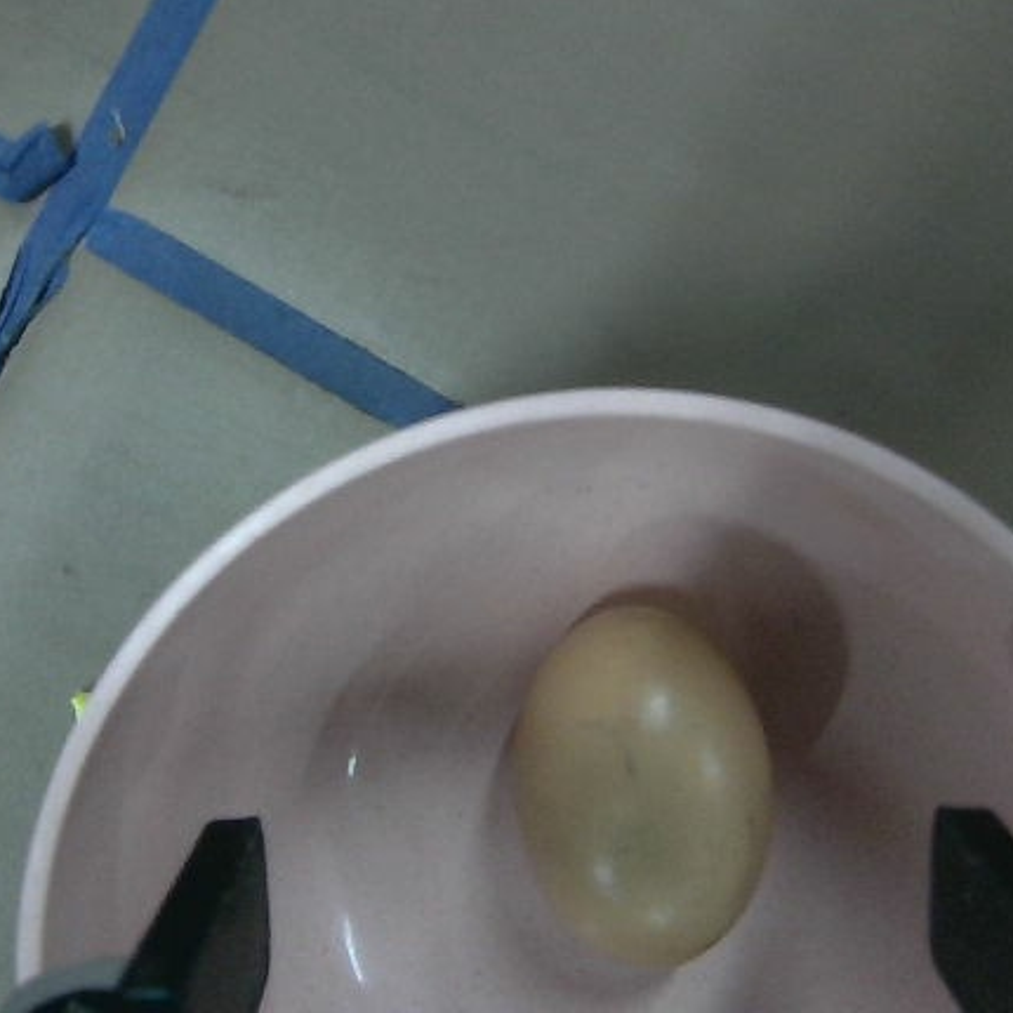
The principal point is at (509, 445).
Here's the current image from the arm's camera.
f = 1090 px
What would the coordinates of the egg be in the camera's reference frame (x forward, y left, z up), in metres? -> (0.169, -0.020, -0.046)
